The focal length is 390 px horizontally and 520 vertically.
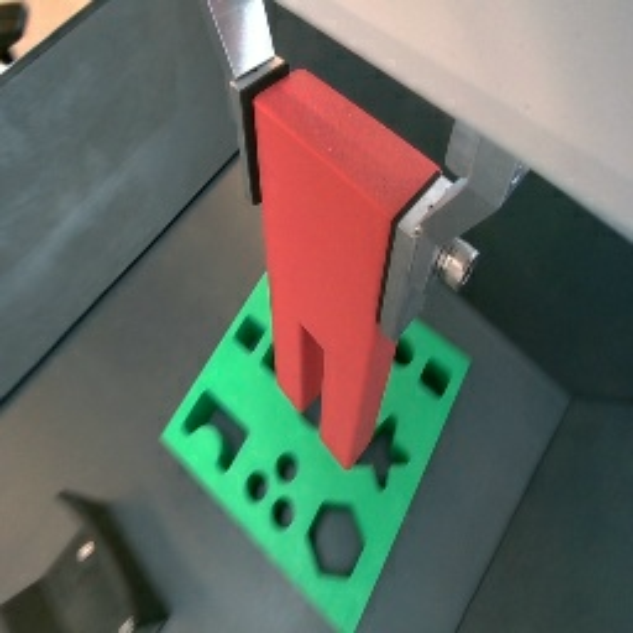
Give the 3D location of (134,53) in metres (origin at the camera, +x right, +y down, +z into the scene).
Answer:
(-0.230, -0.260, 0.503)

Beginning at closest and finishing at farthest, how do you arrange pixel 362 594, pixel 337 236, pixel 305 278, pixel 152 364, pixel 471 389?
pixel 337 236
pixel 305 278
pixel 362 594
pixel 471 389
pixel 152 364

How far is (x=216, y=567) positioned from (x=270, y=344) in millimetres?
181

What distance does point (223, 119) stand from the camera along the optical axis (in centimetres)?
56.2

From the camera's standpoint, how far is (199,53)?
1.769 ft

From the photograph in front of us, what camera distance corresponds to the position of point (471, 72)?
0.070m

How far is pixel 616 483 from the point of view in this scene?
1.137ft

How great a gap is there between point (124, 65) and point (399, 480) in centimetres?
50.5

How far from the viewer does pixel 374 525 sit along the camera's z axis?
0.352 meters

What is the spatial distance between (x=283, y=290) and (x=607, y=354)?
0.365m

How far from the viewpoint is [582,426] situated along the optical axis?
399mm

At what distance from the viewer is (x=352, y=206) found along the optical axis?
0.390ft

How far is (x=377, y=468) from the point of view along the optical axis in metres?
0.410

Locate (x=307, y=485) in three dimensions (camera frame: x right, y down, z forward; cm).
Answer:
(-0.1, 12.1, 36.7)

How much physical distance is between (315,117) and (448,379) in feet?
1.051

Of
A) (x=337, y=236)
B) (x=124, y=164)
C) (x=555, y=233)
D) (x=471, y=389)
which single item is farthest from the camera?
(x=124, y=164)

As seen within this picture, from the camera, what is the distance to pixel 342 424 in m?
0.202

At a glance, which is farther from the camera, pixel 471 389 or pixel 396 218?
pixel 471 389

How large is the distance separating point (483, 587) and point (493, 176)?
14.72 inches

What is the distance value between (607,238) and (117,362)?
528 mm

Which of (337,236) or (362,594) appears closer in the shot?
(337,236)

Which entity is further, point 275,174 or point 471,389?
point 471,389

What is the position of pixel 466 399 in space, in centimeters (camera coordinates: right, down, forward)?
(17.7, 7.0, 43.4)
